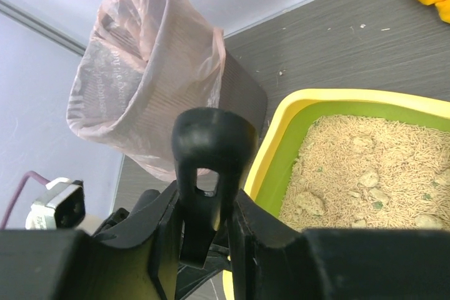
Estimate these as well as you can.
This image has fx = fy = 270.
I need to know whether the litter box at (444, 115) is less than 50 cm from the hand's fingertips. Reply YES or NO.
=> YES
